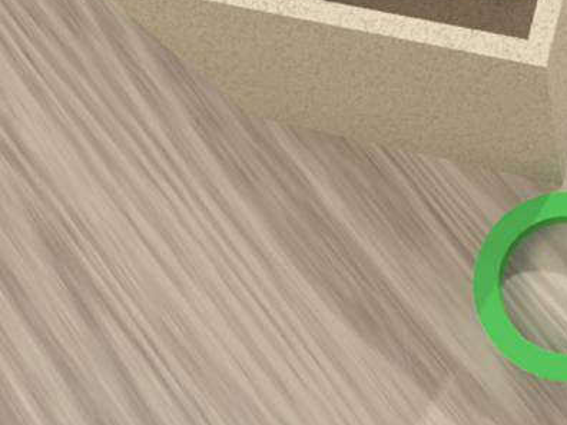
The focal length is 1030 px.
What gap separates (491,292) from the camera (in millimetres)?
563

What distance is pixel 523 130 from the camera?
1.594ft

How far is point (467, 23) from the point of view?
24.30 inches

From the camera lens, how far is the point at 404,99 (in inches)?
19.41

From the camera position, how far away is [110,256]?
66.0cm

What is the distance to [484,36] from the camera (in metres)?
0.39

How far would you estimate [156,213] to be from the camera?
0.66 metres

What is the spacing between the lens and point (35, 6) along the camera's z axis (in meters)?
0.71
